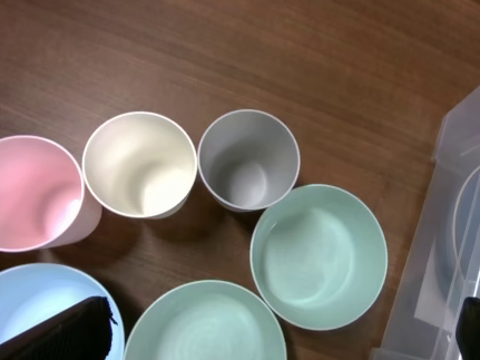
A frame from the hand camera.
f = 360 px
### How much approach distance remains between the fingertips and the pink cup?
approx. 7.1 inches

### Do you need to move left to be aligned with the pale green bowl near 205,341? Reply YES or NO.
YES

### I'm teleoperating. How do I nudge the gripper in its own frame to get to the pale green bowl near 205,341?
left: 2.7 inches / down: 7.2 inches / forward: 5.9 inches

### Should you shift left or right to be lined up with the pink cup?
left

